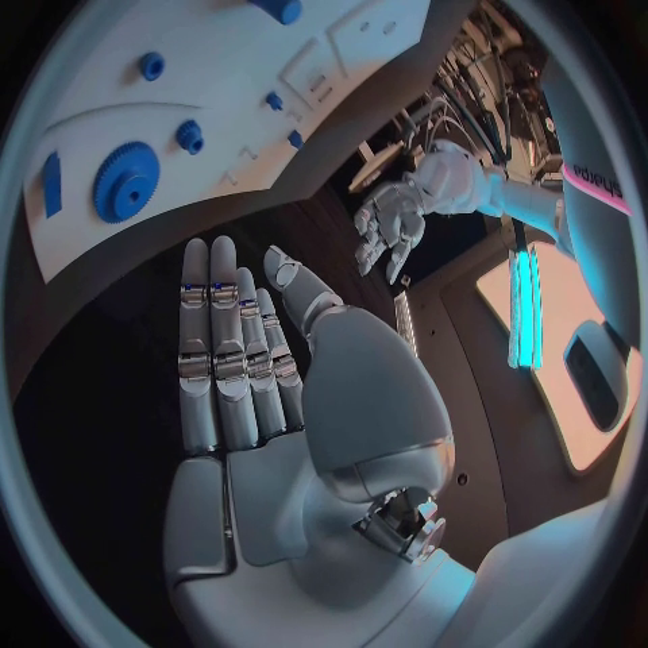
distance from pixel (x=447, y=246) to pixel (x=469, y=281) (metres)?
around 0.84 m
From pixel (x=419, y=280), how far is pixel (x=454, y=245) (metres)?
around 0.83 m
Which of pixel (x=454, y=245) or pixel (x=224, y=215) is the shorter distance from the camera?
pixel (x=224, y=215)
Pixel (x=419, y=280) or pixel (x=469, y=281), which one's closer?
pixel (x=469, y=281)
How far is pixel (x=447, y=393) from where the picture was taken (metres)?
around 1.37 m
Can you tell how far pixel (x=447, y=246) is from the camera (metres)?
around 2.60 m
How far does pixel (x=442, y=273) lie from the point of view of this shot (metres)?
around 2.62 m
